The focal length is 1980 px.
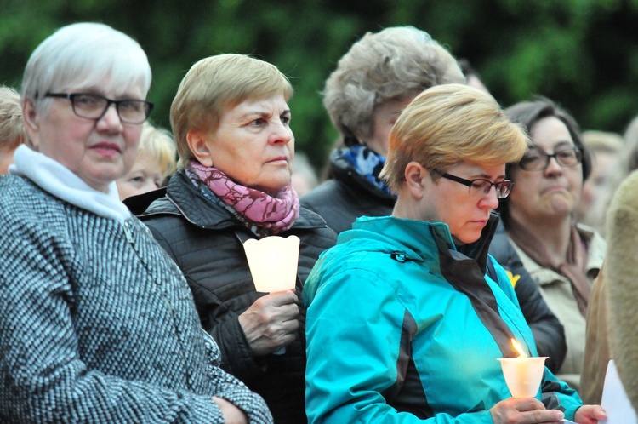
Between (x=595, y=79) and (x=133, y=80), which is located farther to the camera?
(x=595, y=79)

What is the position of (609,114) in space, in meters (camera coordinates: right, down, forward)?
(3.01, -1.01, 20.53)

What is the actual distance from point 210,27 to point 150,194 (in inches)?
486

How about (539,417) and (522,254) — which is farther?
(522,254)

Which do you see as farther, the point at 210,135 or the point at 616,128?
the point at 616,128

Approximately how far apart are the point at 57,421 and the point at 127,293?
42 cm

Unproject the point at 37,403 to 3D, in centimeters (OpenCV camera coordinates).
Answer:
(-59, 40, 417)

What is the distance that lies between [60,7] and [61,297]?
15758 mm

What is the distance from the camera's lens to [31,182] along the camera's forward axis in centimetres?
455

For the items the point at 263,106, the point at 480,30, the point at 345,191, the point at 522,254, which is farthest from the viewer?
the point at 480,30

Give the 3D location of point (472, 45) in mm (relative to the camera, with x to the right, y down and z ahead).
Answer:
(1553, -1682, 20031)

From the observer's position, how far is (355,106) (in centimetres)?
812

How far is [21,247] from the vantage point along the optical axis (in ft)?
13.9

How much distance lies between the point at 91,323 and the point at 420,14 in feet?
49.2

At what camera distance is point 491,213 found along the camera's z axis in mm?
6180

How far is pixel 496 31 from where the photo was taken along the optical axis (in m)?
19.8

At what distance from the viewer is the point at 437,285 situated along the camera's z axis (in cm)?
564

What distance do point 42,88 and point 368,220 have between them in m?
1.68

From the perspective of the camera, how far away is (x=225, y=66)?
6512 mm

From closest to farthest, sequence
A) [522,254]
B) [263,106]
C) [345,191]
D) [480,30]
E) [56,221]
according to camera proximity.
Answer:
1. [56,221]
2. [263,106]
3. [345,191]
4. [522,254]
5. [480,30]

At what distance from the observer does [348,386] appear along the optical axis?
5250 millimetres

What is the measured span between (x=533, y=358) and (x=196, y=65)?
2.05m

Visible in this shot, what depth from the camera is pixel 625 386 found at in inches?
151
